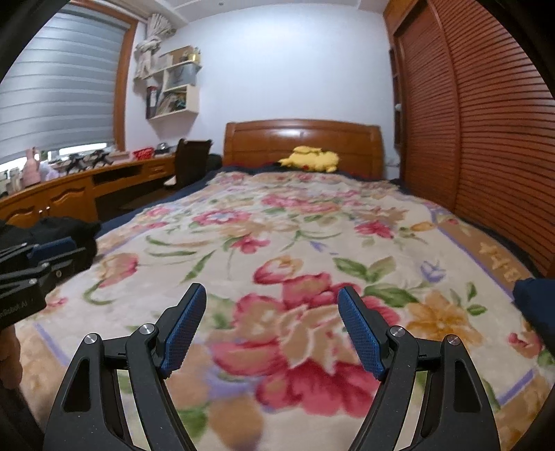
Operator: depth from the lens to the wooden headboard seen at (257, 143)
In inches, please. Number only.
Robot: 71.5
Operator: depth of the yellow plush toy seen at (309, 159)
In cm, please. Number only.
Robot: 157.7
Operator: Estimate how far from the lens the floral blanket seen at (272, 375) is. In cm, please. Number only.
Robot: 19.9
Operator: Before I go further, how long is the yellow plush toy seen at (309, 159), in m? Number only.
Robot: 0.382
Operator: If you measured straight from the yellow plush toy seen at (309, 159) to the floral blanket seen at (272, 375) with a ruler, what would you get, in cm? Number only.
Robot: 157.8
